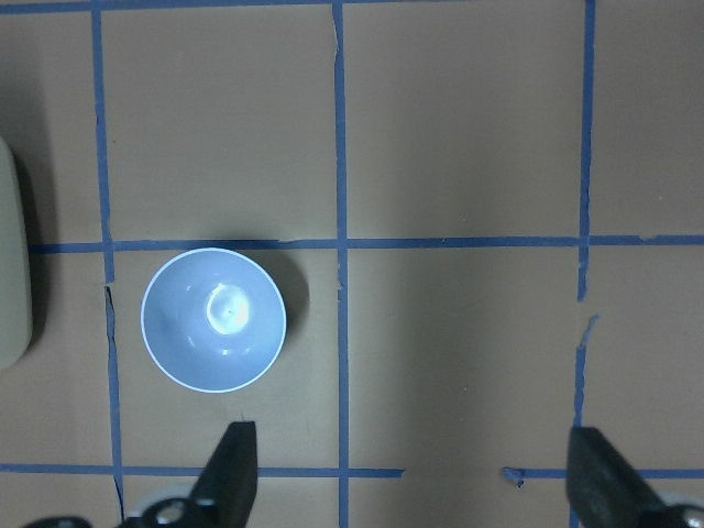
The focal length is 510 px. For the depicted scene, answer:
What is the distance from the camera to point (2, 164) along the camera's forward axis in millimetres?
453

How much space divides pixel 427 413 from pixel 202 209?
1.014ft

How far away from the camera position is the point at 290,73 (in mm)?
502

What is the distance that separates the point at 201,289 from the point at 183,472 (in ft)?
0.656

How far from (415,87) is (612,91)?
0.191m

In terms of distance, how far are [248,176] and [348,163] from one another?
10.1 centimetres

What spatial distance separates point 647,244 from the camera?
19.80 inches

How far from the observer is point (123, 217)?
518 millimetres

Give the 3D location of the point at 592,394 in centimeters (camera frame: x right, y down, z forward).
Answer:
(24.1, 13.0, 51.8)

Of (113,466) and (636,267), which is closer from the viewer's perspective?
(636,267)

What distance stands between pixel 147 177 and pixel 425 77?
0.293 meters

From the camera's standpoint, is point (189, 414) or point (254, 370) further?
point (189, 414)

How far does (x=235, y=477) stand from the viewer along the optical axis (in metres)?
0.125

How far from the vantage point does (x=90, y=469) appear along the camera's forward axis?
540mm

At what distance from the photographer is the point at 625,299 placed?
1.667 ft

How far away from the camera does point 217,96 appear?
1.658ft

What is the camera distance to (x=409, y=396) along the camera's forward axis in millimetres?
524

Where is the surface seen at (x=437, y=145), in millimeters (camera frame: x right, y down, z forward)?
(81, -119, 503)

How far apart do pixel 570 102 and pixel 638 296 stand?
0.666 ft

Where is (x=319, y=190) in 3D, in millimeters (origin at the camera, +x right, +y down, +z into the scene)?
(-35, -75, 511)
